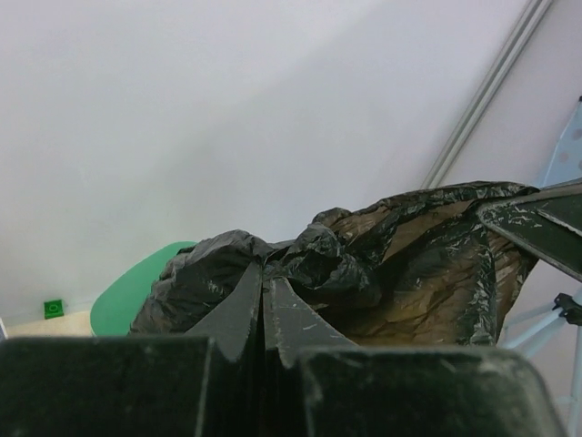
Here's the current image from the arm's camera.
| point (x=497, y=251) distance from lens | 0.259 m |
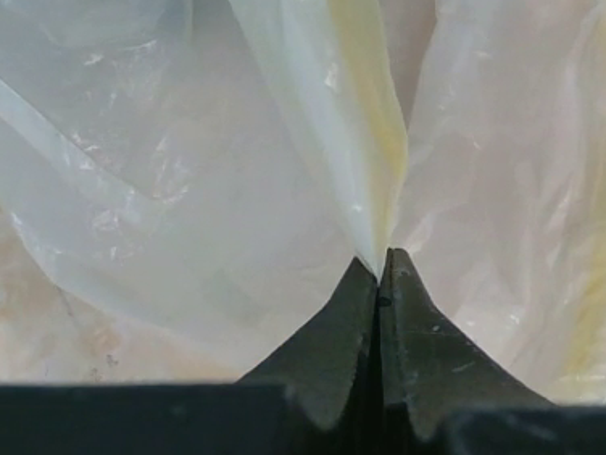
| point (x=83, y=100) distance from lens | 0.288 m |
